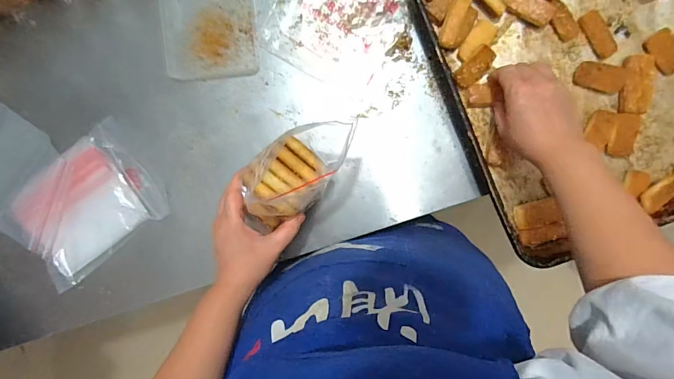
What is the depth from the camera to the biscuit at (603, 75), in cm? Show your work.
Edges: (574, 71), (625, 82)
True size parallel to the image plane ≈ 6.8 cm
Size in pixels = √((625 − 574)² + (82 − 71)²) = 52 px
Focal length ≈ 390 px
Depth = focal length × true size ÷ size in pixels = 390 × 6.8 ÷ 52 = 51.0 cm
